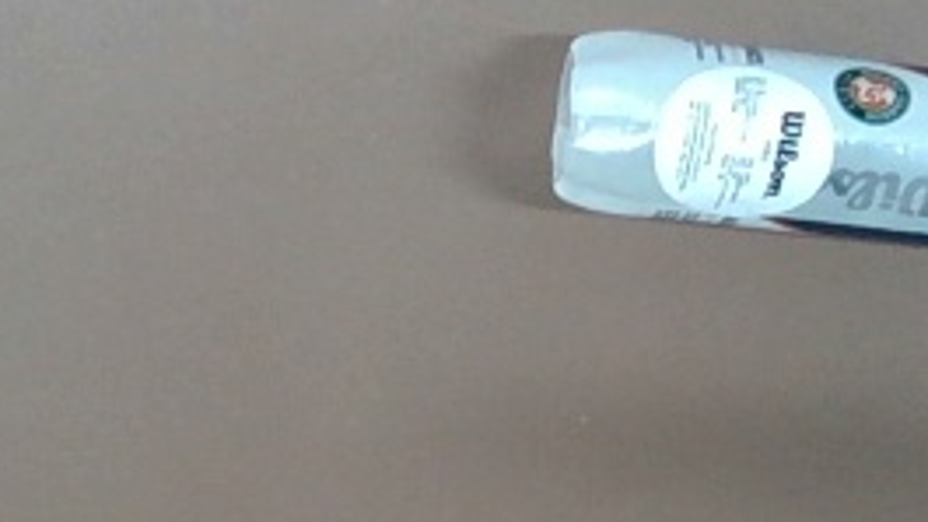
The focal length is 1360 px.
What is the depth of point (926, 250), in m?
0.609
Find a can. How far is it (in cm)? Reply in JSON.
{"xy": [681, 131], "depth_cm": 52.9}
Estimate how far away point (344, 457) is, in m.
0.640
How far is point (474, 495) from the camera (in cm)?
64.1
